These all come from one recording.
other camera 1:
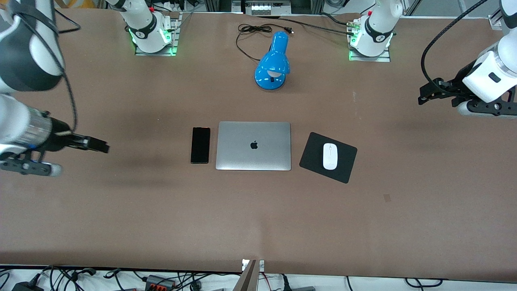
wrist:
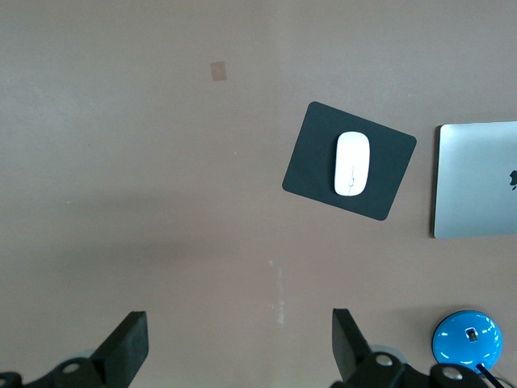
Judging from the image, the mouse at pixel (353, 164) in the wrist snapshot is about 4 inches long.
